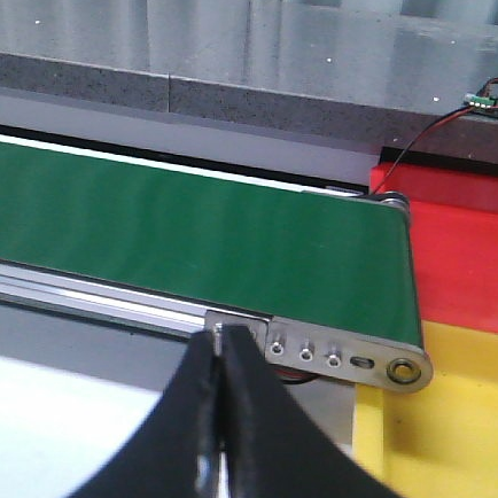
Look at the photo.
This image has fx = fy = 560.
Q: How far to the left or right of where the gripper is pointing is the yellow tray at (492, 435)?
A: 15.2 centimeters to the right
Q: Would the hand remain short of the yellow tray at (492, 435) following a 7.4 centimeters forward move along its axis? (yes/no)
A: yes
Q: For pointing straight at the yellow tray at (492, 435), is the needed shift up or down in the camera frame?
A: down
